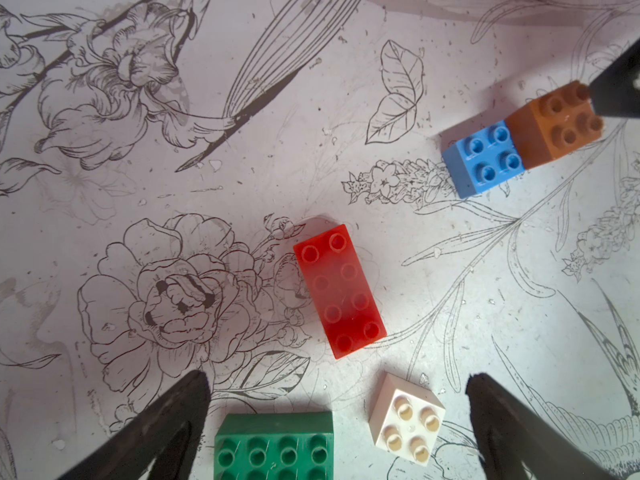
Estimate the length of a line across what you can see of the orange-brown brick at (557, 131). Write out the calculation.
Actual size ≈ 3.0 cm
Opposite edges: (542, 96), (567, 153)
Apparent size = √((567 - 542)² + (153 - 96)²) = 62 px
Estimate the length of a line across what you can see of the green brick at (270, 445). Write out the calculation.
Actual size ≈ 6.3 cm
Opposite edges: (214, 445), (332, 445)
Apparent size = 332 - 214 = 118 px
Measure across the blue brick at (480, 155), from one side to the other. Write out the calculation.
Actual size ≈ 3.0 cm
Opposite edges: (471, 135), (494, 185)
Apparent size = √((494 - 471)² + (185 - 135)²) = 55 px
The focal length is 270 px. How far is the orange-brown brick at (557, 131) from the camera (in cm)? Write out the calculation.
Distance from the camera = focal length · actual size / apparent size = 270 · 3.0 / 62 = 13.1 cm
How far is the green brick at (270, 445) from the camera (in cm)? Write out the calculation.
Distance from the camera = focal length · actual size / apparent size = 270 · 6.3 / 118 = 14.4 cm
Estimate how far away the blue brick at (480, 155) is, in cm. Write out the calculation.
Distance from the camera = focal length · actual size / apparent size = 270 · 3.0 / 55 = 14.7 cm
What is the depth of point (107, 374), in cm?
15.9
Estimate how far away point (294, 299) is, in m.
0.168
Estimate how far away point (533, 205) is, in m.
0.179
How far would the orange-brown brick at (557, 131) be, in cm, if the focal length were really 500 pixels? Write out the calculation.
Distance from the camera = focal length · actual size / apparent size = 500 · 3.0 / 62 = 24.2 cm
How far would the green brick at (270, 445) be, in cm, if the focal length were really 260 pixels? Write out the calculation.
Distance from the camera = focal length · actual size / apparent size = 260 · 6.3 / 118 = 13.9 cm
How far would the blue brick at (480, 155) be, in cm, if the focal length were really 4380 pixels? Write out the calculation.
Distance from the camera = focal length · actual size / apparent size = 4380 · 3.0 / 55 = 238.9 cm
